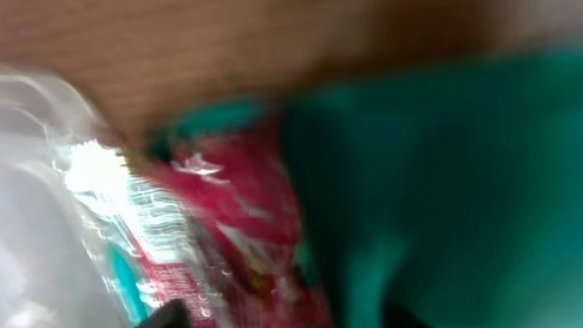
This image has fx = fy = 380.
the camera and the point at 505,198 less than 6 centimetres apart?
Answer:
no
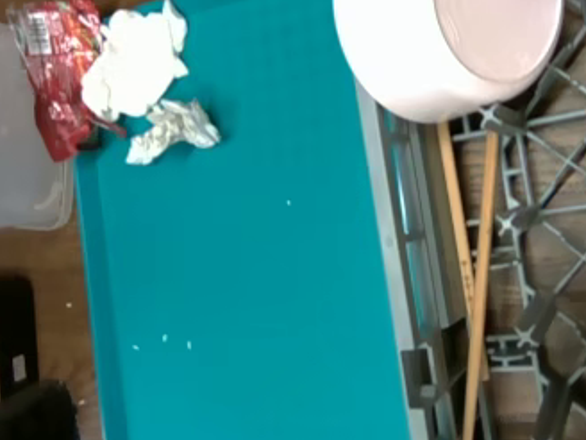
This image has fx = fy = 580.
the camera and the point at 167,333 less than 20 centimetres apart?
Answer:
no
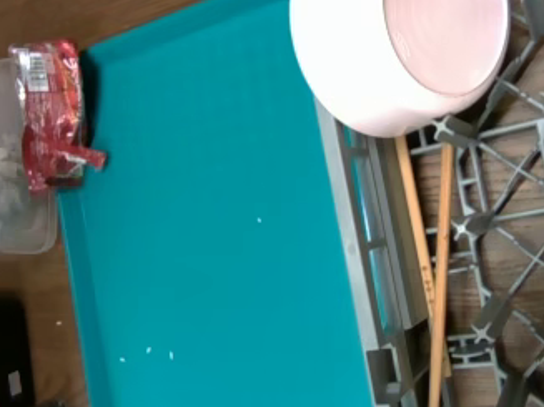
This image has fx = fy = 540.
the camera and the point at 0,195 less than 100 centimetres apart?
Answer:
yes
